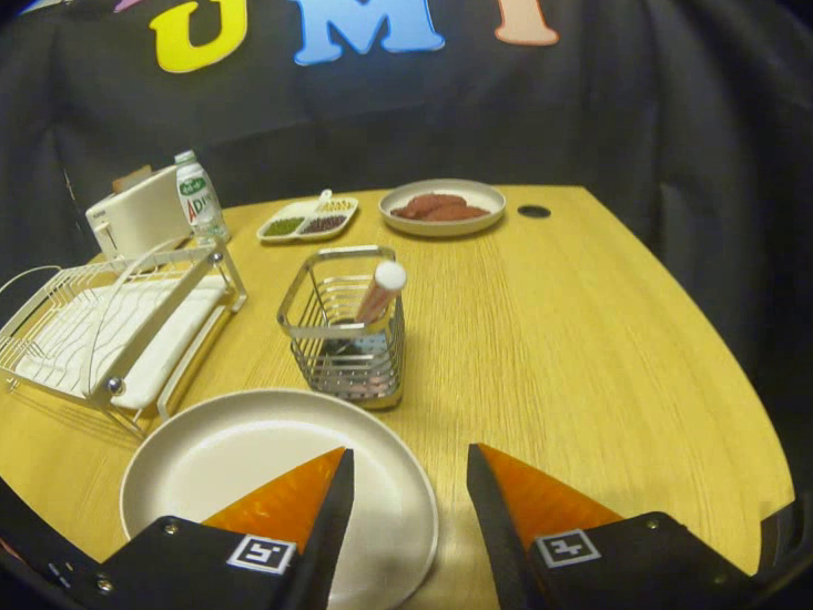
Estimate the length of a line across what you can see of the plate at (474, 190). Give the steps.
Physical size ≈ 20.6 cm
Edges: (379, 207), (504, 207)
Size in the image = 504 - 379 = 125 px
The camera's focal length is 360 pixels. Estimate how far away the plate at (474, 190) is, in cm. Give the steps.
Depth = focal length · physical size / size in the image = 360 · 20.6 / 125 = 59.3 cm
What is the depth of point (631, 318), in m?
0.33
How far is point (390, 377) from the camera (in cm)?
26.0
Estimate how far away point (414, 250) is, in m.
0.49
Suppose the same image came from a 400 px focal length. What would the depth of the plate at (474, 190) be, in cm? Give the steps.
Depth = focal length · physical size / size in the image = 400 · 20.6 / 125 = 65.9 cm
